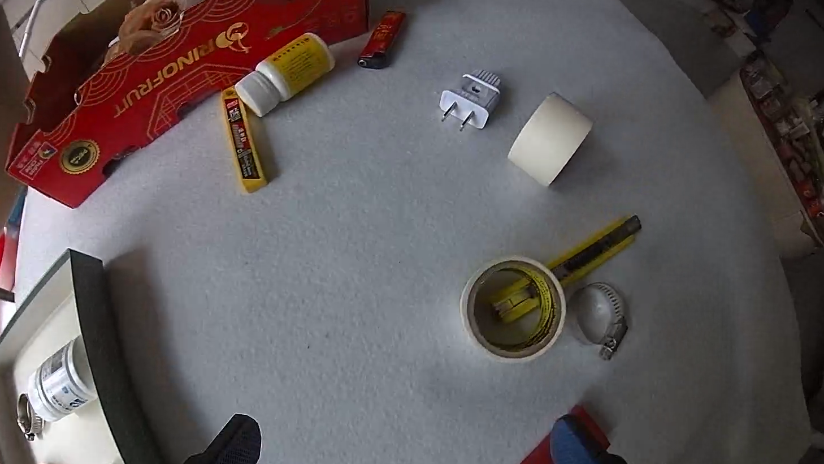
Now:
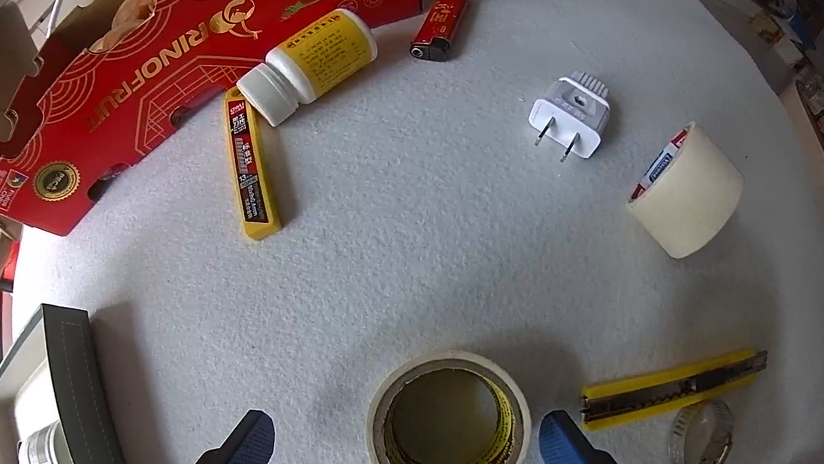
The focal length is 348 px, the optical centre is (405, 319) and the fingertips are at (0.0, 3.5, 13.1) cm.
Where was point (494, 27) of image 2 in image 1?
[421, 40]
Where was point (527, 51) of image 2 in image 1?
[444, 56]
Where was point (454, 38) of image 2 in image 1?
[390, 51]
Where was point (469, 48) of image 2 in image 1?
[401, 57]
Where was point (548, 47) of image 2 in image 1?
[461, 51]
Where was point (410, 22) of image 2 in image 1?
[358, 40]
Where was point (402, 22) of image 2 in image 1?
[352, 40]
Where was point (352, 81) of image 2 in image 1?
[316, 85]
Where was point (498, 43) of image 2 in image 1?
[422, 52]
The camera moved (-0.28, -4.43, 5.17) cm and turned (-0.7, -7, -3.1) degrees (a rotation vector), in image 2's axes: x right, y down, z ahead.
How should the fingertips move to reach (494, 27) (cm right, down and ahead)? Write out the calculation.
Match in image 1: (421, 40)
Lens distortion: too large to triangulate
Depth ~ 14.0 cm
Right of the camera ~ 5.0 cm
Down from the camera ~ -16.4 cm
Offset = (right, down, depth) - fingertips = (5.0, -16.4, 14.0) - (0.0, 3.5, 13.1) = (5.0, -19.9, 0.9) cm
Between the fingers? no
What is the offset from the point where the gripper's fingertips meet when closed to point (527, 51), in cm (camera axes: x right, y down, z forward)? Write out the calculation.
Match in image 1: (444, 56)
Lens distortion: too large to triangulate
Depth ~ 13.6 cm
Right of the camera ~ 6.5 cm
Down from the camera ~ -14.2 cm
Offset = (right, down, depth) - fingertips = (6.5, -14.2, 13.6) - (0.0, 3.5, 13.1) = (6.5, -17.7, 0.5) cm
Between the fingers? no
